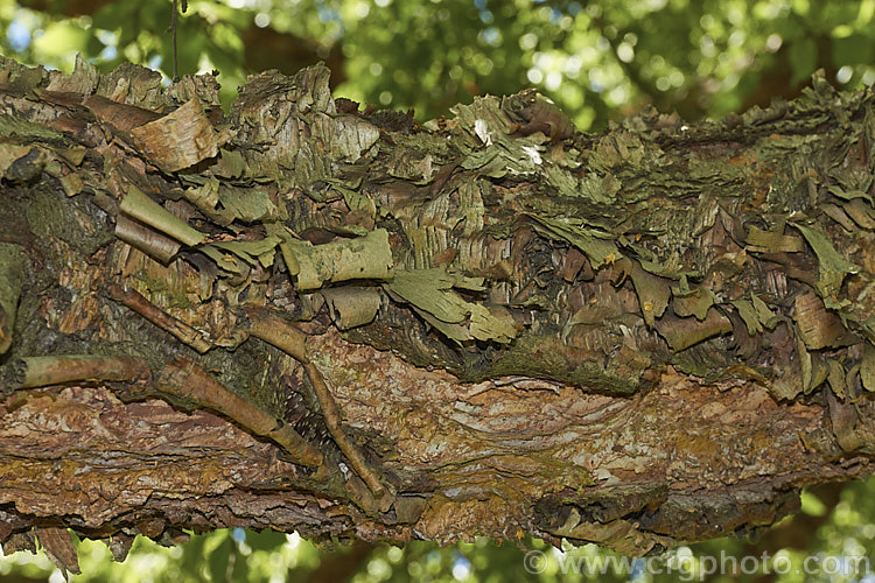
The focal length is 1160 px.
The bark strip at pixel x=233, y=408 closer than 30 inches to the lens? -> yes
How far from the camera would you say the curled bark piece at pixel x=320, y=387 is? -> It's about 23.2 inches away.
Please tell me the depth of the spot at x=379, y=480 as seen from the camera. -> 24.6 inches from the camera.
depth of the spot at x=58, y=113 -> Approximately 22.0 inches.
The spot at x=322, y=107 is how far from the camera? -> Maybe 24.2 inches.
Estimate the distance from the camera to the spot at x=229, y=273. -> Its depth is about 22.1 inches.
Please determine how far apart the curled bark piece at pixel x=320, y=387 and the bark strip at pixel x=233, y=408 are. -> About 1.9 inches, straight-line.
